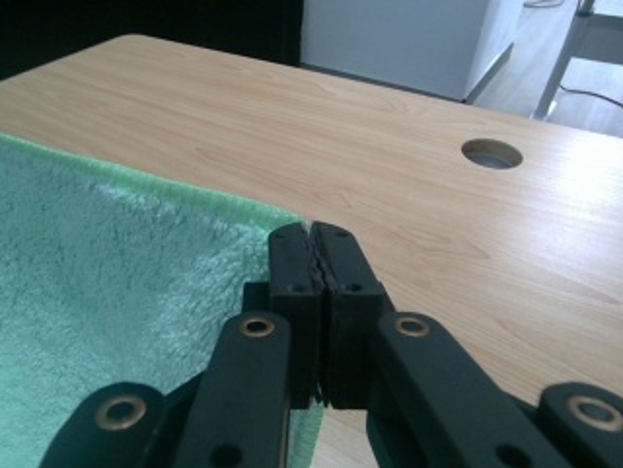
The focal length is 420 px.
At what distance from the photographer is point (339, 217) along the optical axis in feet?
1.023

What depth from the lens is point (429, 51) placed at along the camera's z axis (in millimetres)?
1632

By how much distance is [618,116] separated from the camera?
5.485 ft

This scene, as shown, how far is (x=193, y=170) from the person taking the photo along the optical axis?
1.157ft

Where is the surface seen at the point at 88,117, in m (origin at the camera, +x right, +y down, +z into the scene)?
(-0.234, -0.122, 0.422)

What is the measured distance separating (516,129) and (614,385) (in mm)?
261

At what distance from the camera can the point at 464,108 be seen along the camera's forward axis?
445mm

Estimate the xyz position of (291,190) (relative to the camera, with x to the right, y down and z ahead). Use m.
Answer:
(-0.017, -0.035, 0.336)

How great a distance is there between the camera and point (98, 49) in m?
0.574

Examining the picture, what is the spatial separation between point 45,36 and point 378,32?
3.871 ft

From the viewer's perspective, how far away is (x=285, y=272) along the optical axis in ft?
0.281

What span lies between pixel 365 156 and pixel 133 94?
10.99 inches

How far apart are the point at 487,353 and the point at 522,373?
1.8 cm

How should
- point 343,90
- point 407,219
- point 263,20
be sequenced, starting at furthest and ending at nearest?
point 263,20 > point 343,90 > point 407,219

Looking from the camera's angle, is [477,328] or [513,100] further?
[513,100]

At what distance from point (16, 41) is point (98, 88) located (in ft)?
2.522

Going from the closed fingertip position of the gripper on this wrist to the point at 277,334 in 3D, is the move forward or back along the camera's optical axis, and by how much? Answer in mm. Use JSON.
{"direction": "back", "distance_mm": 44}

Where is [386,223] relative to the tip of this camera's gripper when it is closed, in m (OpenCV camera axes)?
(0.055, -0.016, 0.196)

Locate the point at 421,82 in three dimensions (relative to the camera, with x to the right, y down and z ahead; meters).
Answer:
(0.429, -0.596, 1.716)

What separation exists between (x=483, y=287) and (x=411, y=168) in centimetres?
13.0

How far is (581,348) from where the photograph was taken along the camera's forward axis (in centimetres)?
23.8

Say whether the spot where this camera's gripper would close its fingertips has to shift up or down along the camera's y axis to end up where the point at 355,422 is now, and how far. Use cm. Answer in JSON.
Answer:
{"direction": "down", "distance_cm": 8.0}

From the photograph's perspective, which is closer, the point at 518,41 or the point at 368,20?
the point at 368,20

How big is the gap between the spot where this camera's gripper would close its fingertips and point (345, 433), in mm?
120

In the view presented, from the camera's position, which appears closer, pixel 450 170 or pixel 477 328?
pixel 477 328

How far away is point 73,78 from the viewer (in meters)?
0.495

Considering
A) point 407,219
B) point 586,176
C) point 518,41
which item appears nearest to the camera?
point 407,219
